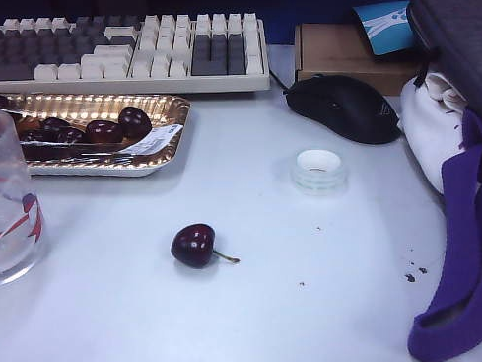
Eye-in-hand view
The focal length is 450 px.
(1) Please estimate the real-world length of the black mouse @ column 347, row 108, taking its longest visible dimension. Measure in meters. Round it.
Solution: 0.12 meters
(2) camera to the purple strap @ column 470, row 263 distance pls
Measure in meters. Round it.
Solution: 0.25 meters
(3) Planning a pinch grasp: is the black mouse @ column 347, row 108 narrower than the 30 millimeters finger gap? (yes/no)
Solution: No
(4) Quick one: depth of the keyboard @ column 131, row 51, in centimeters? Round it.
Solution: 50 centimeters
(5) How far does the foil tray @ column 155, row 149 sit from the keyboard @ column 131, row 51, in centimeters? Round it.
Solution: 19 centimeters
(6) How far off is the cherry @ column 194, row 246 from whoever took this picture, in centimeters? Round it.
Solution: 28 centimeters
